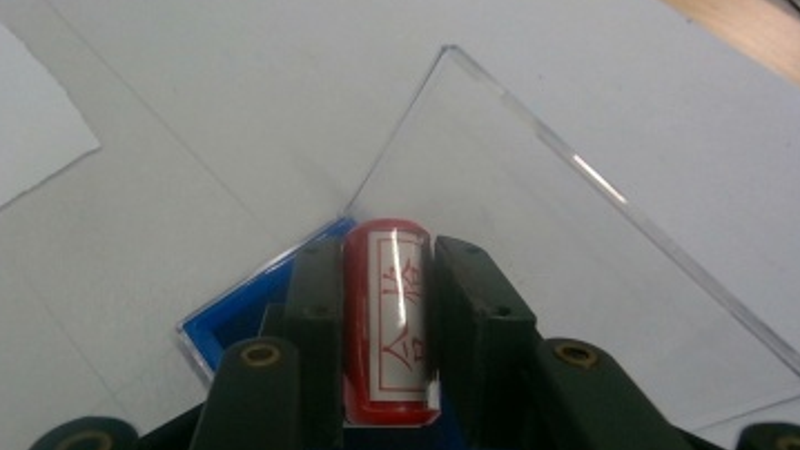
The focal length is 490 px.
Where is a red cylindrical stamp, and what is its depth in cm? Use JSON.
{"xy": [386, 250], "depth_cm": 9.3}
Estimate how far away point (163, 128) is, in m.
0.241
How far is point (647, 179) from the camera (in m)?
0.256
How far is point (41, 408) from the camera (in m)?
0.185
